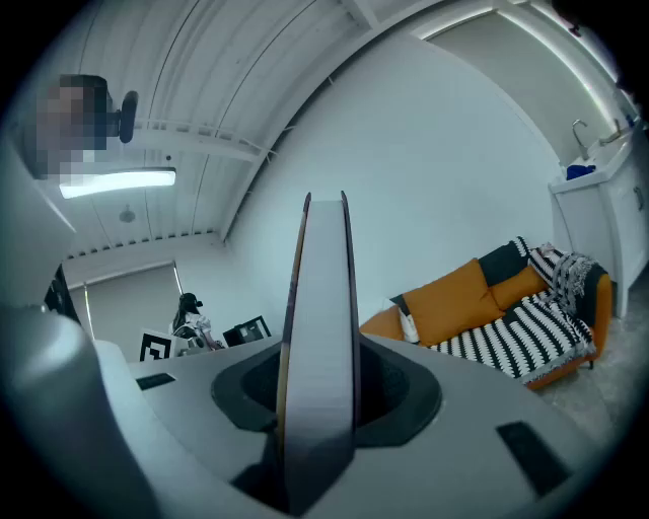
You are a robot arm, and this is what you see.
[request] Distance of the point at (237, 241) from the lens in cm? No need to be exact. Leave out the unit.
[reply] 251
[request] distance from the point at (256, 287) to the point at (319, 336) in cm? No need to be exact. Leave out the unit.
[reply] 265
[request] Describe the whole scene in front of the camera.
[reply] A wide fisheye view shows a bright white room with a ribbed ceiling and a lit tube light. A tall, flat object stands upright near the middle, in front of a pale surface with dark patches. To the right are a couch with cushions and throws, and a counter with a faucet, while a person's blurred face is at the upper left.
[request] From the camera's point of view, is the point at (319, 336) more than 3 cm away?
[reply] yes
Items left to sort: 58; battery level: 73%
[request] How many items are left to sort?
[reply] 58 items
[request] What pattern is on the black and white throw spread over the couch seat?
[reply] Zigzag stripes
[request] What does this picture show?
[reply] It shows a fisheye view of a white-walled room with a couch, a sink area and a flat upright object close to the camera.
